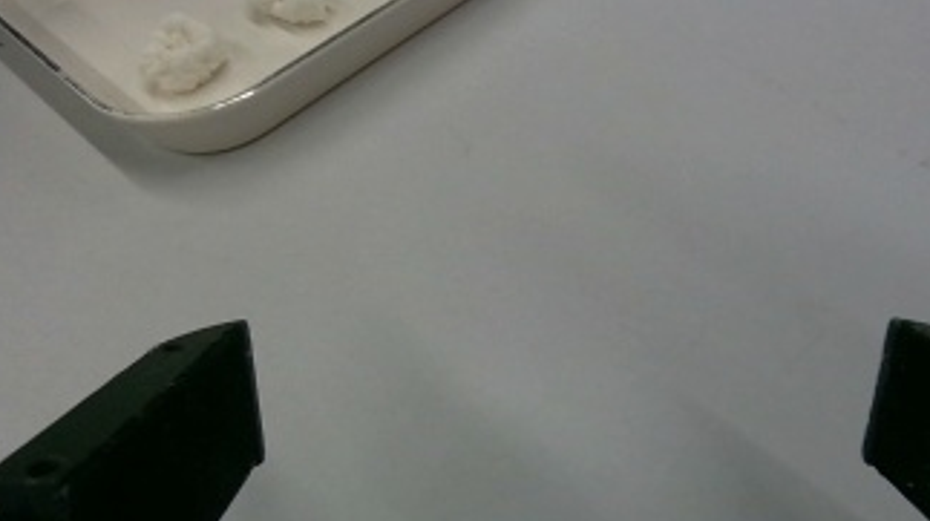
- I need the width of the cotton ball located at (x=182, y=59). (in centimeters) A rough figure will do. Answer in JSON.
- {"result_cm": 2}
